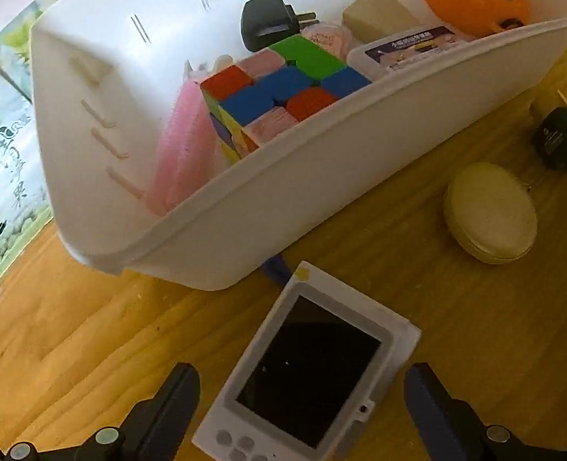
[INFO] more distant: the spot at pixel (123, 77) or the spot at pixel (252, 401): spot at pixel (123, 77)
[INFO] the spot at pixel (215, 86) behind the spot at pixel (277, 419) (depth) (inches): 0.8
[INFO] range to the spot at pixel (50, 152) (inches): 3.7
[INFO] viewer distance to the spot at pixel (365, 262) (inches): 5.9
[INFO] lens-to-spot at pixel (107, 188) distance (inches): 5.0
